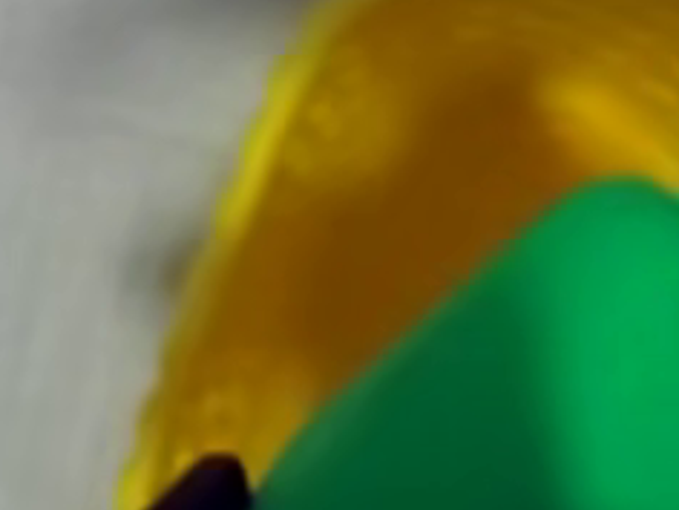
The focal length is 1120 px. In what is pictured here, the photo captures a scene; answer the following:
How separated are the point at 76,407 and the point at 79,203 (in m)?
0.064

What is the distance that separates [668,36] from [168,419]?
14.9 cm

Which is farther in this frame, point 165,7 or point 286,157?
point 165,7

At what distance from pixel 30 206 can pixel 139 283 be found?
0.043 meters

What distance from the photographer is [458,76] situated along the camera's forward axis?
0.853ft

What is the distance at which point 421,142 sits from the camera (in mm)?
261

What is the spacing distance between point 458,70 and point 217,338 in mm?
83

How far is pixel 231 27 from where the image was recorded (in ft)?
1.136

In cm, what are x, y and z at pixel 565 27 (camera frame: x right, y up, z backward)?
(5.3, 5.4, -25.8)

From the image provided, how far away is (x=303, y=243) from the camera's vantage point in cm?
24.9

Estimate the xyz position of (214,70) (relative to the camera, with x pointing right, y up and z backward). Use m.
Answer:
(-0.040, 0.057, -0.346)

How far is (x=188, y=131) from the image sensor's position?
34.7 cm

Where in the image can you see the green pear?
[545,378]

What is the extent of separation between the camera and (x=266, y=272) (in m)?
0.245

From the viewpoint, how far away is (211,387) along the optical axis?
0.246 metres

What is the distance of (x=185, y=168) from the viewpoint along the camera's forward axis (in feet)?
1.139
